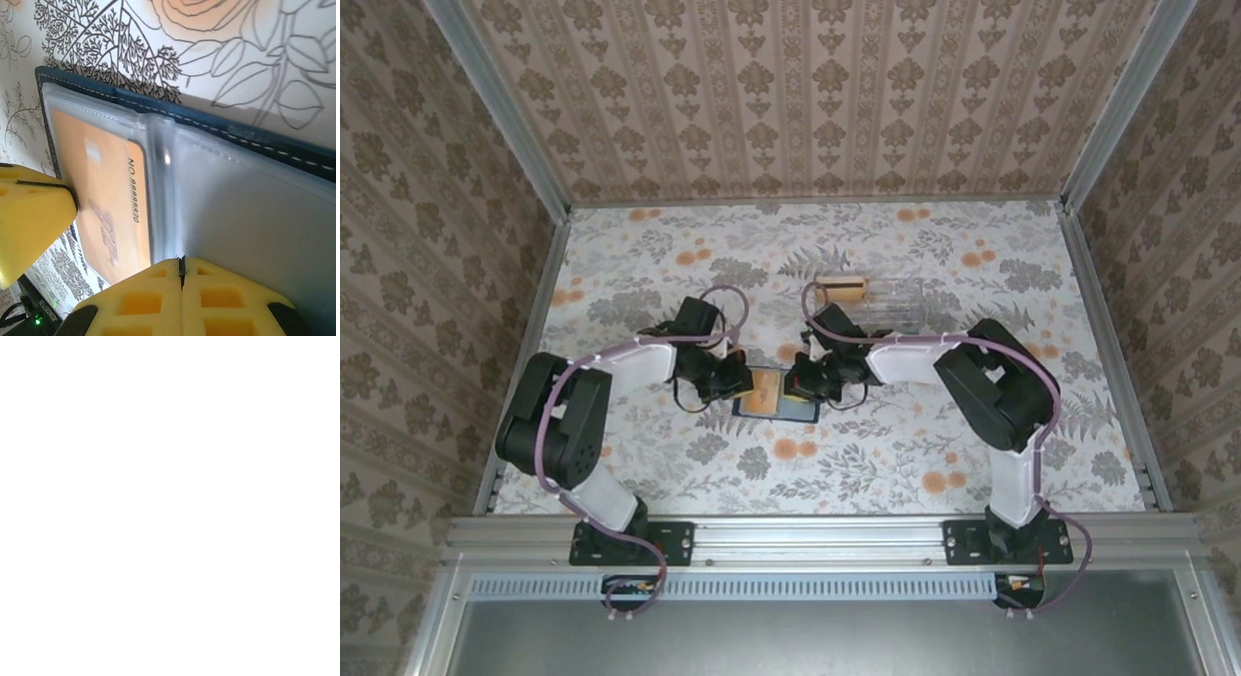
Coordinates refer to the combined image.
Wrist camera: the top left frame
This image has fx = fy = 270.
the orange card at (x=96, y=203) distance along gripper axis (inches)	1.1
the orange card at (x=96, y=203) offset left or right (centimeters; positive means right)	-3.5
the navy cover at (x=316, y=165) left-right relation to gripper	right
